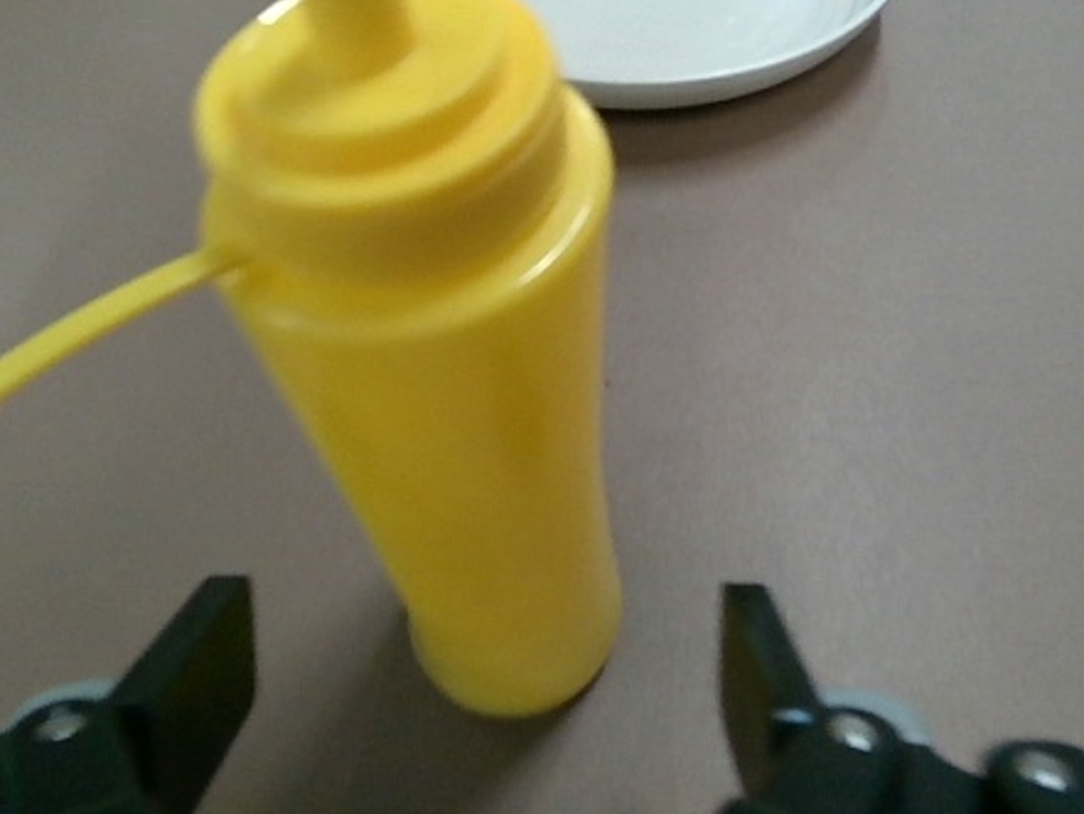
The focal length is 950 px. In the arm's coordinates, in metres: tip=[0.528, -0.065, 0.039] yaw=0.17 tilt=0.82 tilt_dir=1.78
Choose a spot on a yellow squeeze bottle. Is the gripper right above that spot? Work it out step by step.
Yellow squeeze bottle: pixel (411, 190)
Going straight down, the gripper lands at: (493, 615)
Gap right in the picture ≈ 0.001 m
Gap up in the picture ≈ 0.005 m
Picture right, in the arm's axes = (cos(yaw), sin(yaw)) = (cos(0.17), sin(0.17)) = (0.986, 0.169)
Picture up, in the arm's axes = (-sin(yaw), cos(yaw)) = (-0.169, 0.986)
Move = gap right * picture right + gap up * picture up = 0.001 * (0.986, 0.169) + 0.005 * (-0.169, 0.986) = (0.000, 0.005) m
Goal = tip + move = (0.528, -0.065) + (0.000, 0.005) = (0.528, -0.060) m
Distance to move = sqrt(0.000^2 + 0.005^2) = 0.005 m
Lined up (within 0.02 m)? 0.005 < 0.02, so yes
